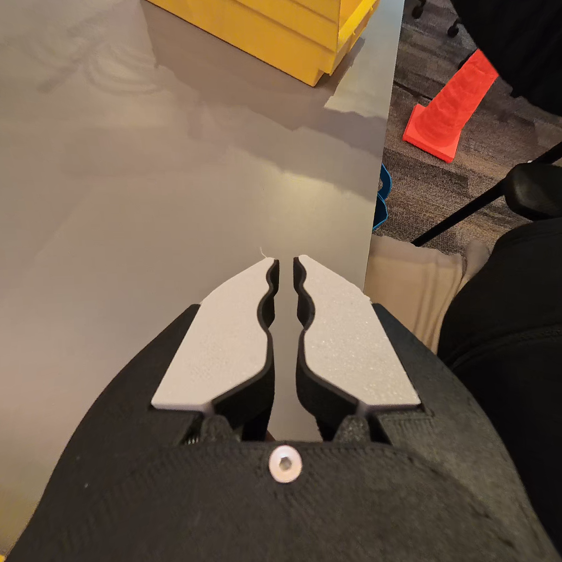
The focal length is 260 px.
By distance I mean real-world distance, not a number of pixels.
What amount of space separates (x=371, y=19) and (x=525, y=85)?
0.313 meters

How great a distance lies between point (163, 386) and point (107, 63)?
16.01 inches

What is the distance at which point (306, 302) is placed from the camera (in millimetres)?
96

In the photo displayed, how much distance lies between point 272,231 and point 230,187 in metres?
0.066

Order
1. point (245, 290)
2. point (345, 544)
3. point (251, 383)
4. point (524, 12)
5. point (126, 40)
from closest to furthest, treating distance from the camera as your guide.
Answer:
point (345, 544) < point (251, 383) < point (245, 290) < point (524, 12) < point (126, 40)

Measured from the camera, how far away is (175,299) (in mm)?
231

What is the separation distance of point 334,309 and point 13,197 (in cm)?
30.5

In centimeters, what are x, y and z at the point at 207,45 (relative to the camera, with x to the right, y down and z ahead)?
(-9.6, -30.9, 34.9)

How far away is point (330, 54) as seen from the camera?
0.304 m

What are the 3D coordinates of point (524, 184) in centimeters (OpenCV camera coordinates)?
(25.1, -10.0, 26.7)

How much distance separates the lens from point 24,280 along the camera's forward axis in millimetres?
217

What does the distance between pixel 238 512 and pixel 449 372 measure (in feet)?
0.195

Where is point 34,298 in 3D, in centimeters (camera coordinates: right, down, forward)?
(-19.5, 1.3, 21.4)

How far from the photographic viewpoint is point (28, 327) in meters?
0.207

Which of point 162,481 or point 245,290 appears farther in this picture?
point 245,290

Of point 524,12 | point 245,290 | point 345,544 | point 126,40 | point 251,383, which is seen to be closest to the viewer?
point 345,544

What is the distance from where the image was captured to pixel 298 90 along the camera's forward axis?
0.349m

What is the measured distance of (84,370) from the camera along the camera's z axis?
203mm

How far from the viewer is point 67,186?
0.822 feet

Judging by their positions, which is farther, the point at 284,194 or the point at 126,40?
the point at 126,40

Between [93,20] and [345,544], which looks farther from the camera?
[93,20]

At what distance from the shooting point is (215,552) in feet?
0.130

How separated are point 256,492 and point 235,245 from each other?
0.228 meters
